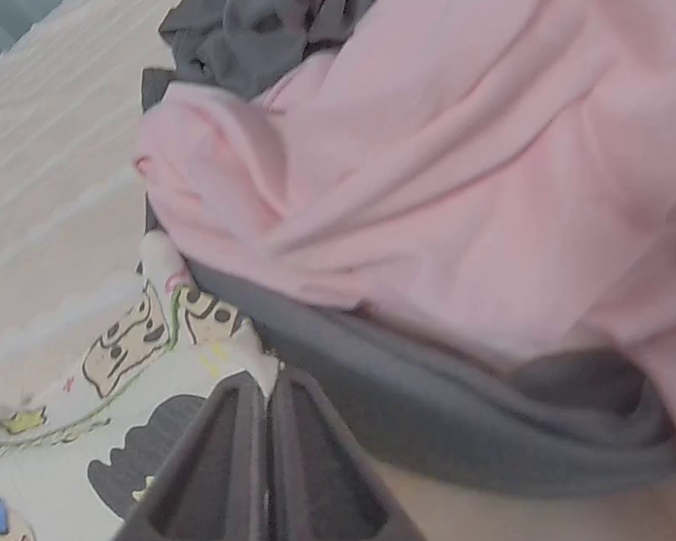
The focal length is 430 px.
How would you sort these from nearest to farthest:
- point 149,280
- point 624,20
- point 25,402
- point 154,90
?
point 624,20
point 149,280
point 25,402
point 154,90

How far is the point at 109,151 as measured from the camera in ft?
0.805

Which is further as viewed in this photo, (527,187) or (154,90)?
(154,90)

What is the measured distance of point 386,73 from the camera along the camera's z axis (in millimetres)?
89

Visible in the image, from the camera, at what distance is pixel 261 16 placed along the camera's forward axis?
0.152 meters

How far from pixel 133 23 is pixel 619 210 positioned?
444 millimetres

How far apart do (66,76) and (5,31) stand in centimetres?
98.0

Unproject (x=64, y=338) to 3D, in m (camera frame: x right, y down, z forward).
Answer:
(-0.128, 0.039, 0.184)

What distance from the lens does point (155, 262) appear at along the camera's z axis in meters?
0.146

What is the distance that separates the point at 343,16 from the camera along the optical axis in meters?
0.128

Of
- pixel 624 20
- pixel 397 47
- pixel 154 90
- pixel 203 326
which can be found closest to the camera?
pixel 624 20

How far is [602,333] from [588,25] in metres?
0.062

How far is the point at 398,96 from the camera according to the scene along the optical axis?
0.279 feet

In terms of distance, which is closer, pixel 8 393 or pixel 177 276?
pixel 177 276

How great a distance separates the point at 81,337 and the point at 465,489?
0.166 meters

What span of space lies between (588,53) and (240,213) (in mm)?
95

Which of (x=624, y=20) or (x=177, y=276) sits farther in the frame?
(x=177, y=276)

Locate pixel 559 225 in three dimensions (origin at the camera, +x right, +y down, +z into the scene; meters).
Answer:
(0.046, -0.007, 0.086)

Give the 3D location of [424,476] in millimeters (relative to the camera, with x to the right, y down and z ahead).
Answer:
(22, 51, 107)

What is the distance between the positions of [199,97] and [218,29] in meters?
0.066

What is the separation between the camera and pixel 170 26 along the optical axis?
0.209 m

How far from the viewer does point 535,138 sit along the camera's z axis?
8.4 centimetres

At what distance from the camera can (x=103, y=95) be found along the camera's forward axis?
0.962 ft
